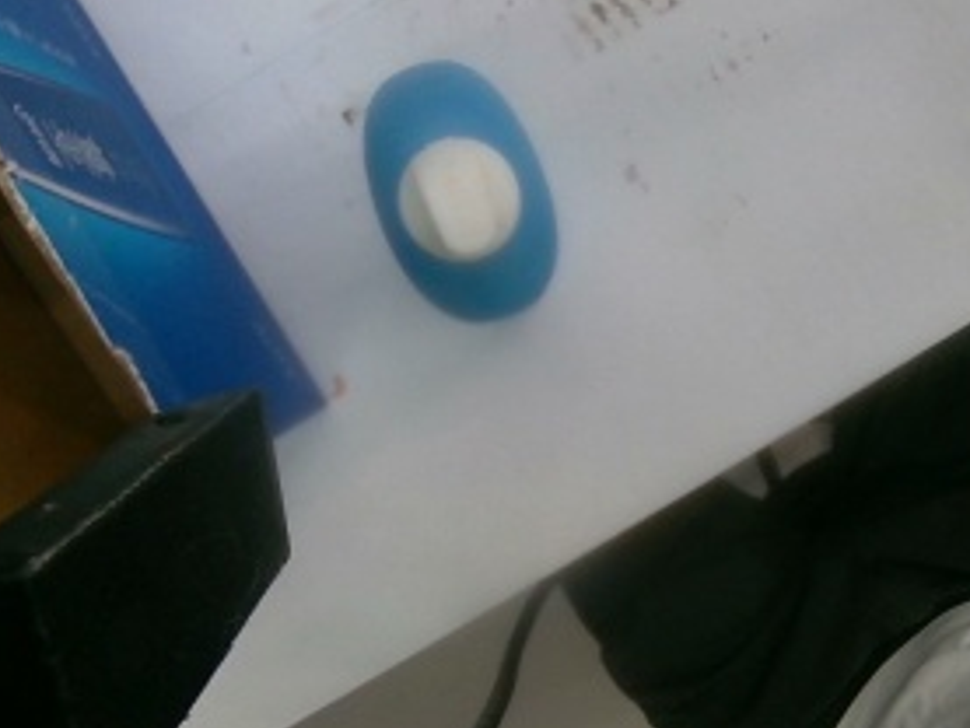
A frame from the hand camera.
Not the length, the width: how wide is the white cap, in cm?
3.2
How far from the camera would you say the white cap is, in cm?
19.7
